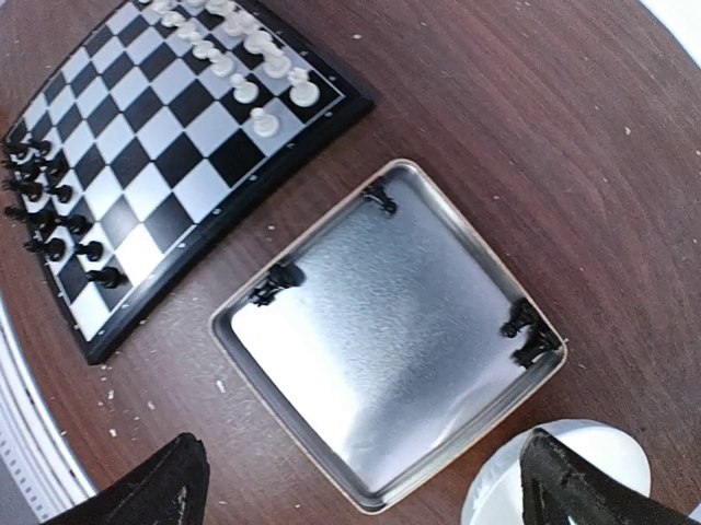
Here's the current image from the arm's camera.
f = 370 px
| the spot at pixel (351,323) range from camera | 228mm |
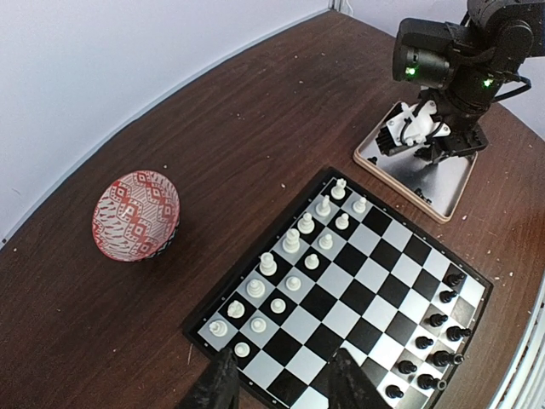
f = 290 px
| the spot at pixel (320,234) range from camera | 338mm |
